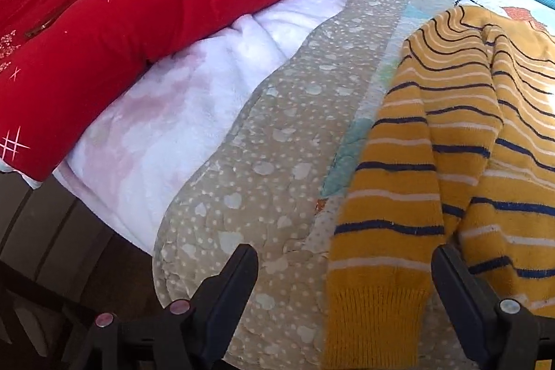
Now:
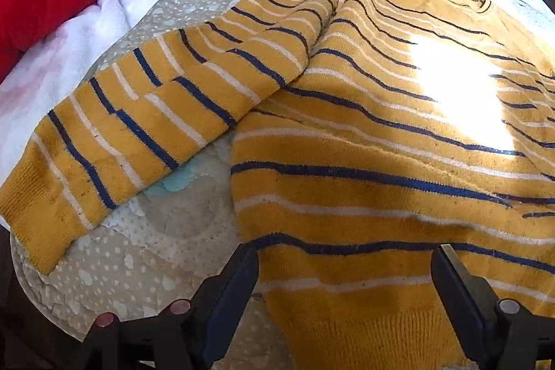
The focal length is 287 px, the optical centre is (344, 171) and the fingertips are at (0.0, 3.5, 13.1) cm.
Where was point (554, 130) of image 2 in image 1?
out of view
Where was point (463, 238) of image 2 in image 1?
out of view
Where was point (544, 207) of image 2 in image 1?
out of view
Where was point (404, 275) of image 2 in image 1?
out of view
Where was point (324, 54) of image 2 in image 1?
[502, 105]
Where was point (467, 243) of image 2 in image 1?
out of view
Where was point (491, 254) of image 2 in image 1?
out of view
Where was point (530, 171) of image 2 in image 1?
out of view
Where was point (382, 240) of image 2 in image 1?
out of view
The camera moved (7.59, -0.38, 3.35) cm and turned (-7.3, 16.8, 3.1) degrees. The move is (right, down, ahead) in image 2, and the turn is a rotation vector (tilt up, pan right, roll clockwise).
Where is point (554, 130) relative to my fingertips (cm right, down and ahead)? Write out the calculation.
Same point in image 1: out of view, so can't triangulate
Depth ≈ 24.2 cm
Right of the camera ≈ 22.2 cm
Down from the camera ≈ -4.3 cm
From the fingertips = (right, down, depth) − fingertips = (22.2, -4.3, 24.2) − (0.0, 3.5, 13.1) = (22.2, -7.8, 11.1) cm
Between the fingers? no
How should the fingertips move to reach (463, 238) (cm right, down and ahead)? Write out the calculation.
Same point in image 1: out of view, so can't triangulate
Depth ≈ 15.5 cm
Right of the camera ≈ 7.0 cm
Down from the camera ≈ 4.0 cm
From the fingertips = (right, down, depth) − fingertips = (7.0, 4.0, 15.5) − (0.0, 3.5, 13.1) = (7.0, 0.5, 2.4) cm
Between the fingers? no
